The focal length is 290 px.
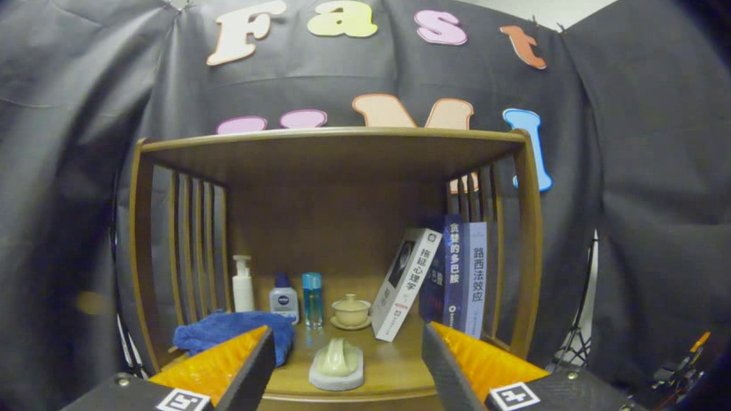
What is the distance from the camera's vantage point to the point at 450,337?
0.122 metres

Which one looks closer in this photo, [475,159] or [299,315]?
[475,159]

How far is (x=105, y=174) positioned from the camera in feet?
1.859

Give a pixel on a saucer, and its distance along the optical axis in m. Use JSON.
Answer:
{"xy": [342, 326], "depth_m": 0.542}

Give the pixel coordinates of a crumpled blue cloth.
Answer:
(232, 332)

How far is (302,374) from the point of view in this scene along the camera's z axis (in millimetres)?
351

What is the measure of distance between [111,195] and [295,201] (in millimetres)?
569

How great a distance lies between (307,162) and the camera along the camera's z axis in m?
0.472

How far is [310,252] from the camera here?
0.657 meters

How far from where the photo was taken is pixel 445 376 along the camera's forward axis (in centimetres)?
9.7

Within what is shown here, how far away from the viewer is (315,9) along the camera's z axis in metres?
0.802

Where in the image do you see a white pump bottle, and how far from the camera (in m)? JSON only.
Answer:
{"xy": [242, 283], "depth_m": 0.556}

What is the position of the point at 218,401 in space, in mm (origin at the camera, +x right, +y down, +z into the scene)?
(-47, 73, 63)

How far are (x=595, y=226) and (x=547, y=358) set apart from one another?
622mm

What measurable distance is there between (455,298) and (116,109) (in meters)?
1.061

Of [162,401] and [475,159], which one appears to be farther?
[475,159]

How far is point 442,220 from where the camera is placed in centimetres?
51.7

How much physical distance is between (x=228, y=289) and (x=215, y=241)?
0.133 meters

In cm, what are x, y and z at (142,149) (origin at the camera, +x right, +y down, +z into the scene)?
(-31.1, -9.7, 31.1)

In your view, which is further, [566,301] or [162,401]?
[566,301]

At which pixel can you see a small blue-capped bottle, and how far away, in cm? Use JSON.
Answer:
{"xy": [284, 299], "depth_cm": 56.4}

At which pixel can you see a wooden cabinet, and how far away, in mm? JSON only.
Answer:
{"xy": [523, 243], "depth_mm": 357}
